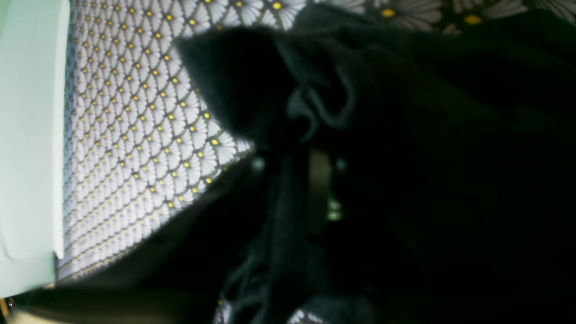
Measured from the camera, point 134,139 is 11.2 inches away.
Measured from the camera, point 132,57 is 10.6 inches away.
Measured from the camera, point 165,198 is 10.1 inches away.
